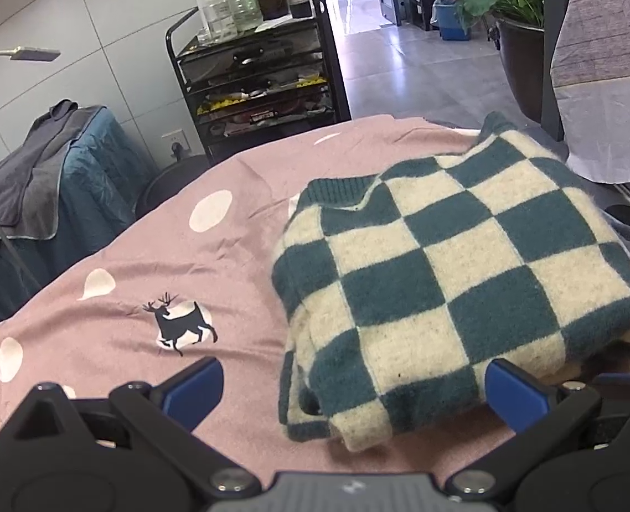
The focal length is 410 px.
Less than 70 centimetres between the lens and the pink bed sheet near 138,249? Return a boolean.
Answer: true
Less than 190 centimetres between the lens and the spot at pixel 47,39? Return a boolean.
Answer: true
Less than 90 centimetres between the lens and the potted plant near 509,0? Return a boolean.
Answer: false
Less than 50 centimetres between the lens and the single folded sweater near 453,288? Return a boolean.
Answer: true
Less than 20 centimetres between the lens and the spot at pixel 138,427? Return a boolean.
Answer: true
